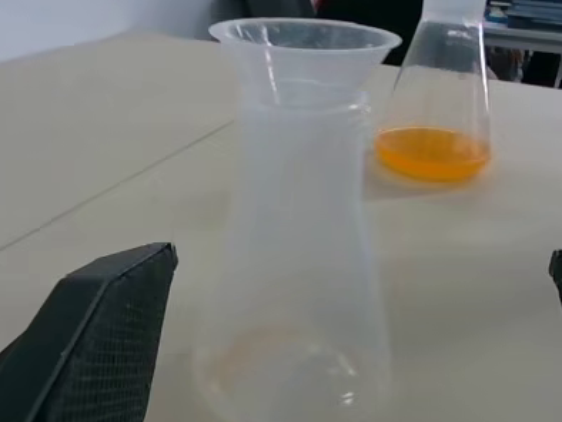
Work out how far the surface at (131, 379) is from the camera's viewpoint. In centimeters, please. around 8.0 centimeters
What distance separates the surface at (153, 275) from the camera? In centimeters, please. around 9.1 centimeters
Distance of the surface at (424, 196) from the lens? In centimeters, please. around 40.9 centimeters
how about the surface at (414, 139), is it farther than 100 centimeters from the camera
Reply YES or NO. NO
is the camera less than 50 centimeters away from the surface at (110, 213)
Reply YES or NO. YES
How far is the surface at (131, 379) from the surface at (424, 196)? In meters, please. around 0.354 meters
